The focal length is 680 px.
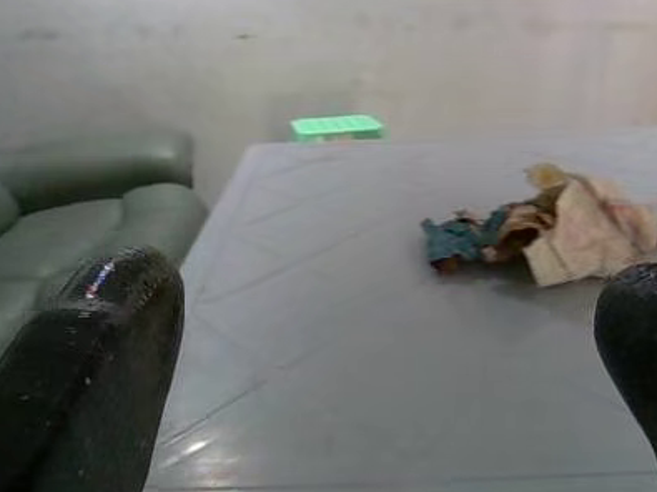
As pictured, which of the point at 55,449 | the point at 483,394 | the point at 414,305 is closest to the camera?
the point at 55,449

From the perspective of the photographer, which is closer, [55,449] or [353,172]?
[55,449]

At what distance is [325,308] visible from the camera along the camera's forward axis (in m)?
0.489

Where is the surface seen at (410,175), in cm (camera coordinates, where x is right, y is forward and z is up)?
(10.1, 84.0, 8.8)

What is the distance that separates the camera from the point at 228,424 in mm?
362

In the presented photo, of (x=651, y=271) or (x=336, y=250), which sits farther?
(x=336, y=250)

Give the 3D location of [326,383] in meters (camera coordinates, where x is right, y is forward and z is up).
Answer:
(-0.001, 0.394, -0.079)

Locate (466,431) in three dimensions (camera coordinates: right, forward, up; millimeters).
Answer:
(70, 342, -94)

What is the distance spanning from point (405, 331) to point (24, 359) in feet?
1.273

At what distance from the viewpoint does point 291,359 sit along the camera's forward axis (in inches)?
16.58

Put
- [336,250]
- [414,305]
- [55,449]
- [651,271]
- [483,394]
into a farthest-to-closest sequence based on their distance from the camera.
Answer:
1. [336,250]
2. [414,305]
3. [483,394]
4. [651,271]
5. [55,449]

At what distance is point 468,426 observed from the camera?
347 millimetres

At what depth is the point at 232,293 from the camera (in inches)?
20.72

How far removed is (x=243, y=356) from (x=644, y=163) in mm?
632

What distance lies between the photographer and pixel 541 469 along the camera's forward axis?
31.2 cm

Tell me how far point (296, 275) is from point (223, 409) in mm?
190

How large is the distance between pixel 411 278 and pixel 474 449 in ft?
0.703

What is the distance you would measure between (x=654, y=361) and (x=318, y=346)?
35.5 centimetres

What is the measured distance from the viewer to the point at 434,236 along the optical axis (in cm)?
56.5

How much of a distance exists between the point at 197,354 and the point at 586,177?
0.305 meters

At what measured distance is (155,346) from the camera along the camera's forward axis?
8.8 centimetres

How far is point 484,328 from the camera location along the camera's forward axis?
1.459 feet

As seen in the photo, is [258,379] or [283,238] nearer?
[258,379]
